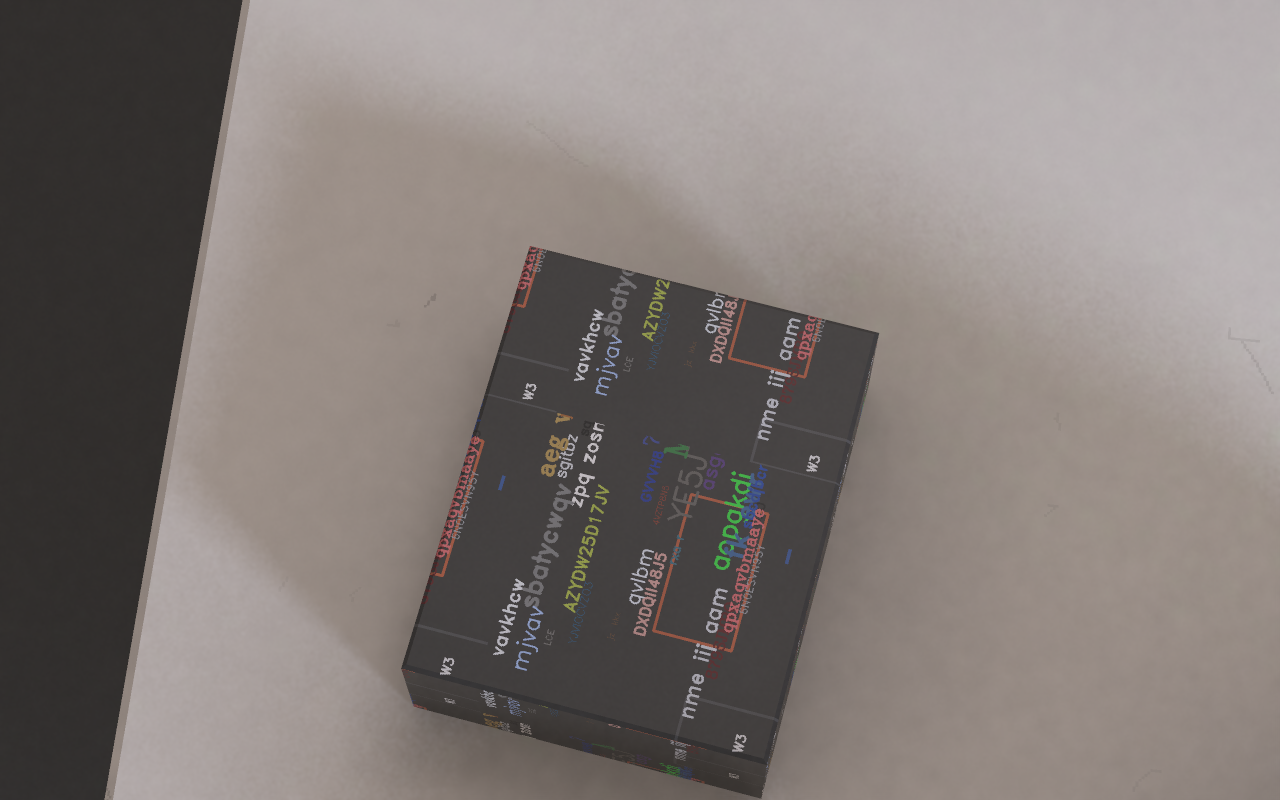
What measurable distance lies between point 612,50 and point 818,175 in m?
0.05

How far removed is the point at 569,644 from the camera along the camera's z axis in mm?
525

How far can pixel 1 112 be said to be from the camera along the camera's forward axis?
1635 mm

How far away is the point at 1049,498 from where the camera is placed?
0.57m

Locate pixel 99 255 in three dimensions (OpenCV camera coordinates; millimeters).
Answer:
(-292, -78, 1606)

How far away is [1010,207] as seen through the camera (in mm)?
586

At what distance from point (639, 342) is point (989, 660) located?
89 millimetres

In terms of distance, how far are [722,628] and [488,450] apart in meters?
0.05

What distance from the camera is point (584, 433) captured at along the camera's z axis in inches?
21.20

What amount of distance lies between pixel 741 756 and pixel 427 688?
59 millimetres

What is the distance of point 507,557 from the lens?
0.53 metres

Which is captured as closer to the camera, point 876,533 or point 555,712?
point 555,712

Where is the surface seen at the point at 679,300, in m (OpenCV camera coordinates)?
(0.007, -0.018, 0.547)

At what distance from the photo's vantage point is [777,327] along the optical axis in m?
0.55

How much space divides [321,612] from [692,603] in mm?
76

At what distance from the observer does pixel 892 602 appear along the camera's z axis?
55.9 centimetres

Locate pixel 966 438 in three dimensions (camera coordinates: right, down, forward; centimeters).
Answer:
(6.3, 0.7, 57.0)

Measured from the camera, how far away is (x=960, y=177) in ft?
1.93

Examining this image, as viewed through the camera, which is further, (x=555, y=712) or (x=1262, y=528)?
(x=1262, y=528)
